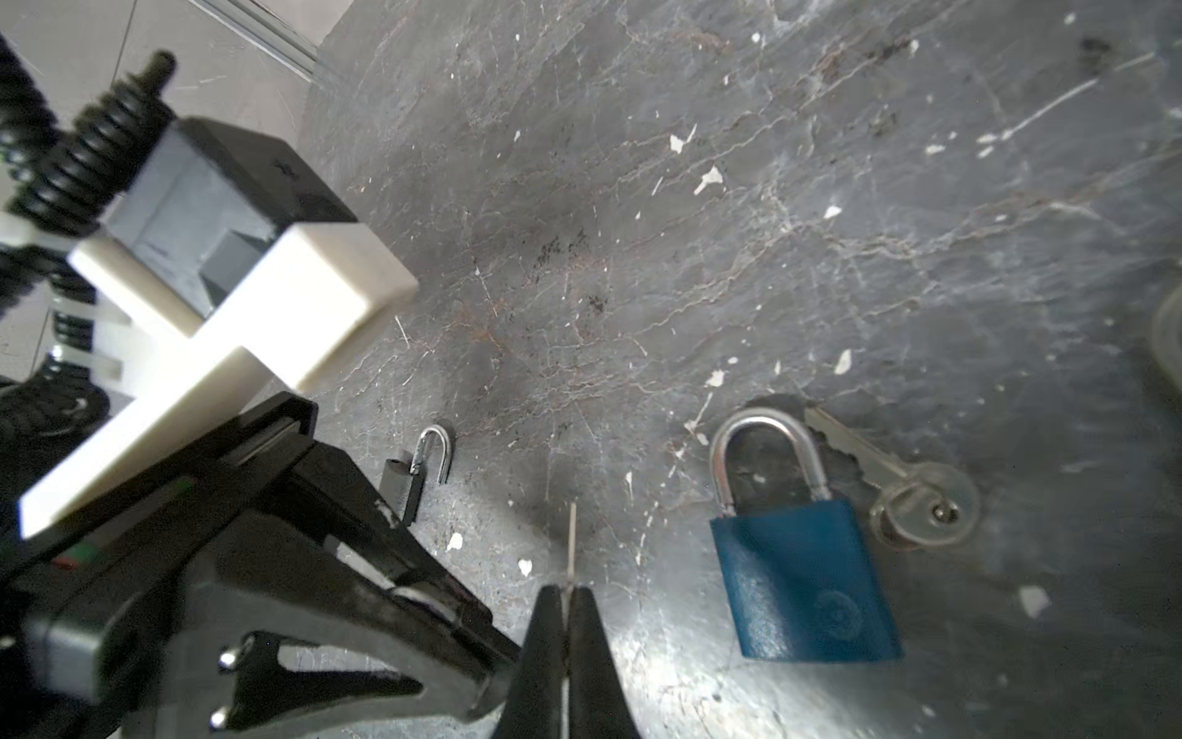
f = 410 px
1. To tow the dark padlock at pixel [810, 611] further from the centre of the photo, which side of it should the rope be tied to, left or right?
right
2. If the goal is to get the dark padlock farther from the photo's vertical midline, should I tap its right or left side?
left
